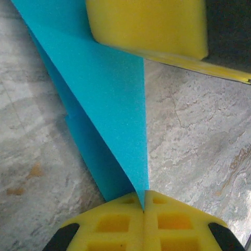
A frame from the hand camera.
Compute the distance from the fingertips to the paper seen at <111, 104>. No need to be exact. Tell me briefly.
=> It measures 47 millimeters.
